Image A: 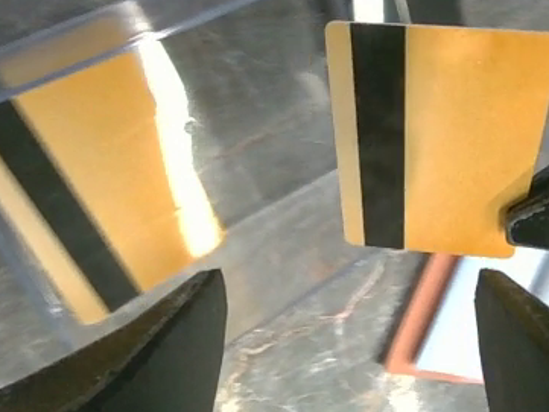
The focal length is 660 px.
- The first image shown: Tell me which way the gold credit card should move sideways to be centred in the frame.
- left
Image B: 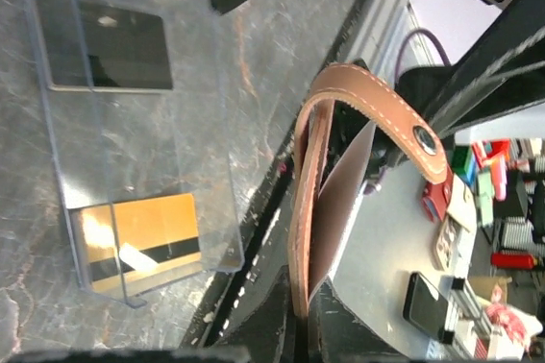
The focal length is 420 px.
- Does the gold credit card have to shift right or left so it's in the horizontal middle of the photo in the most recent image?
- right
